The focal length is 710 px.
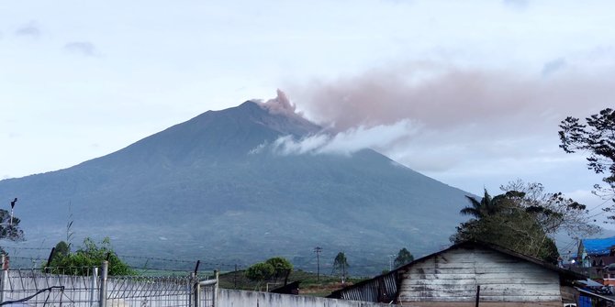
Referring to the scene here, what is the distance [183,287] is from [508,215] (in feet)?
171

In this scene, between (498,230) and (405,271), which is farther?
(498,230)

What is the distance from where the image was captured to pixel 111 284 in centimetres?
1741

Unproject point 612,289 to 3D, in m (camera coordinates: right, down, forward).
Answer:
(25.42, 11.31, 58.94)

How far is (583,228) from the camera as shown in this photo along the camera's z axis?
2296 inches

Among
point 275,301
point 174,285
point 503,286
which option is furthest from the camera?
point 503,286

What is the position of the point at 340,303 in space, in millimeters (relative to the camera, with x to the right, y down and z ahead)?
(881, 4072, 19141)

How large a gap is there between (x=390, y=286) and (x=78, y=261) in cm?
1399

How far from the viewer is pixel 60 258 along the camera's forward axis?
34188 millimetres

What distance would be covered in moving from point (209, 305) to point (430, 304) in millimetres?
11922

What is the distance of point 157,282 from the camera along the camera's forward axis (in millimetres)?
14164

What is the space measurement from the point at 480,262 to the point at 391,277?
329cm

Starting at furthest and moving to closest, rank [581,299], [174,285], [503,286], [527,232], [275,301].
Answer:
1. [527,232]
2. [581,299]
3. [503,286]
4. [275,301]
5. [174,285]

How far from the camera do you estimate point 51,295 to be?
690 inches

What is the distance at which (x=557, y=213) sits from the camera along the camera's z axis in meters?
60.0

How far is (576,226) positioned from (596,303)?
62.8ft

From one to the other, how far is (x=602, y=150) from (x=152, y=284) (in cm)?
4075

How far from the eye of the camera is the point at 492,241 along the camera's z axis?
5984 cm

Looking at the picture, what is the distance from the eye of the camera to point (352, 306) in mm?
19219

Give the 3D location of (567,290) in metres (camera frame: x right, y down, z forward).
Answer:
(9.06, 4.76, 24.62)

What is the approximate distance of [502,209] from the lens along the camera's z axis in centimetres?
6725

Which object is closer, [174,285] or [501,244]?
[174,285]
